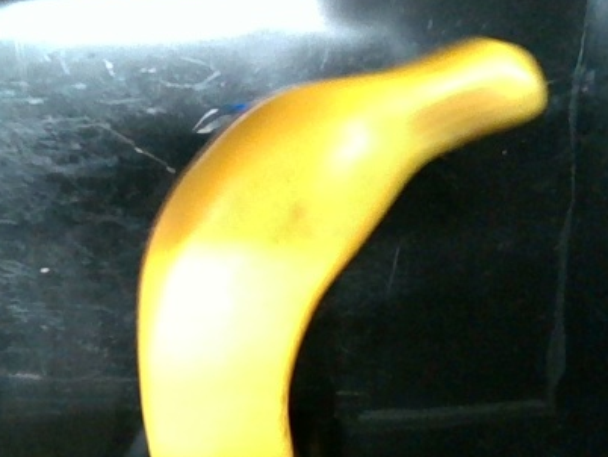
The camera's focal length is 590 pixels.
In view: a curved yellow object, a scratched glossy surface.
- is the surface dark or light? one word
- Dark
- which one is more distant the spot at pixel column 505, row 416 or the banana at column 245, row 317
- That would be the spot at pixel column 505, row 416.
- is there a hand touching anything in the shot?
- No, no hand in view
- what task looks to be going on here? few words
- Possibly approaching a banana to pick up
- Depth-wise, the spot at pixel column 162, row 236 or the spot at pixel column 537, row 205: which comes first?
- The spot at pixel column 162, row 236 is the nearer one.
